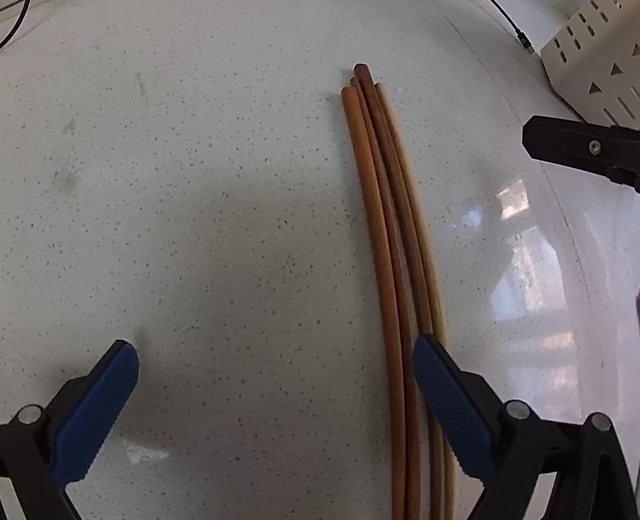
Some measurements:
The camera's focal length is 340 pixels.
Prompt: The point at 145,505 and the point at 156,84: which is further from the camera? Answer in a sentence.
Response: Of the point at 145,505 and the point at 156,84, the one with the larger depth is the point at 156,84.

Prompt: Tell me the distance from the viewpoint to the point at 365,117. Give it in inches. No need to be exact. Answer in a sentence.
Response: The picture puts the point at 365,117 at a depth of 6 in.

Prompt: What depth does the camera see the point at 518,119 at? Give it in inches. No need to be exact. Answer in a sentence.
Response: The point at 518,119 lies at roughly 9 in from the camera.

Prompt: Where along the depth axis is the point at 356,458, counting from the camera? Give it in inches. No need to be exact. Answer in a sentence.
Response: The picture puts the point at 356,458 at a depth of 5 in.

Prompt: Range to the point at 423,463? Give it in inches. No need to be exact. Answer in a sentence.
Response: The distance between the lens and the point at 423,463 is 5 in.

Prompt: Say how far the point at 301,222 is from the point at 365,117. Give it in inches. No need to be exact. Answer in a sentence.
Response: The direct distance between the point at 301,222 and the point at 365,117 works out to 3 in.

